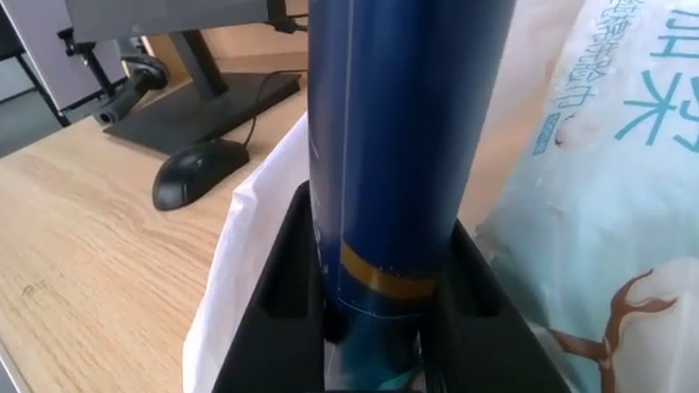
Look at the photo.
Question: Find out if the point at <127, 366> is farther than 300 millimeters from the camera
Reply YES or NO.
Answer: NO

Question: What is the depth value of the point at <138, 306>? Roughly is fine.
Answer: 243 millimeters

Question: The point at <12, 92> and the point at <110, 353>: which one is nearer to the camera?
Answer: the point at <110, 353>

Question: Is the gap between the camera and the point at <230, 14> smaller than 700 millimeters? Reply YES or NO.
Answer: YES

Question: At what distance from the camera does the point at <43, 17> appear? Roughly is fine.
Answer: 890 millimeters

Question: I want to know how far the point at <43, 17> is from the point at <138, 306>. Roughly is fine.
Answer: 951 millimeters

